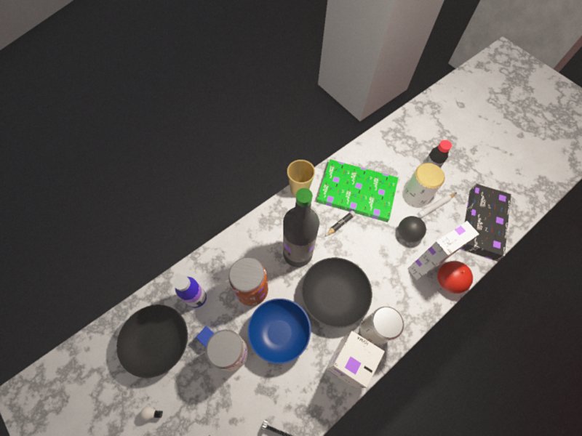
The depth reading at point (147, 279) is 1514mm.
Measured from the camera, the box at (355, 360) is 663mm away.
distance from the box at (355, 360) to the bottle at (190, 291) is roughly 357mm
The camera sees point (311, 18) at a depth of 2264mm.
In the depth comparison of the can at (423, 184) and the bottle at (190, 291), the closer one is the bottle.
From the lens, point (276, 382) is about 767mm away.
